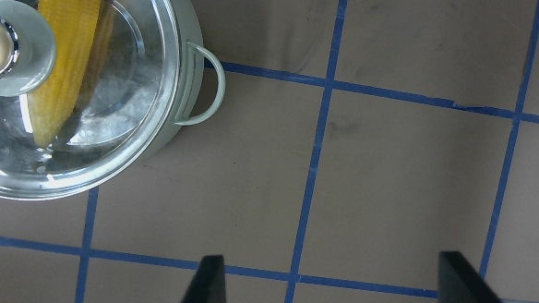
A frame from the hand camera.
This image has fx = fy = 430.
[INFO] required lateral move for the lid: left
[INFO] TCP to the lid along tool axis: 244 mm
[INFO] the lid vertical alignment error from the gripper axis, hand camera: 107 mm up
